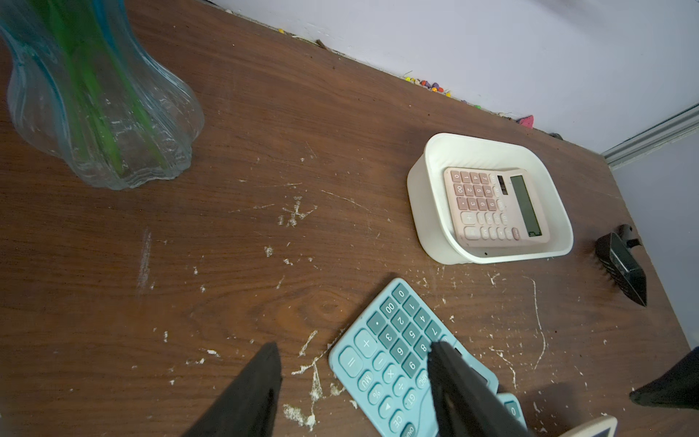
1. Starting from the current fingertip position, how should the arm move in the gripper frame to reach the teal calculator seen at (x=377, y=358)?
right by 2.5 centimeters / down by 13.6 centimeters / forward by 9.2 centimeters
2. Is the target, the white storage box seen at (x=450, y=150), left or right of where the fingers are?
right
3. how far ahead along the gripper direction is the pale pink plastic calculator seen at (x=498, y=217)
25.8 centimeters
